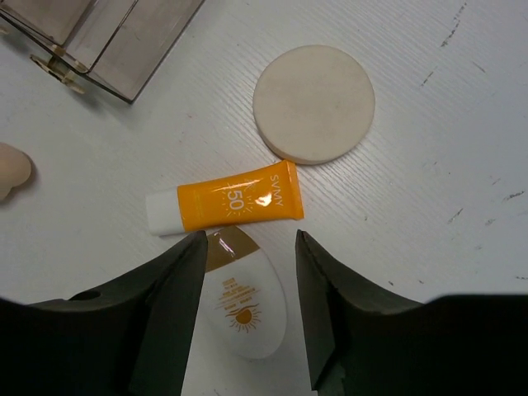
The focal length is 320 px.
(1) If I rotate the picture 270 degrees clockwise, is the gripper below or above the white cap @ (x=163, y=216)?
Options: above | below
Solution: above
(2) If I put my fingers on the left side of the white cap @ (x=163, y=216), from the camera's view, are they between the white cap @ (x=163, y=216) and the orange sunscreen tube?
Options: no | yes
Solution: no
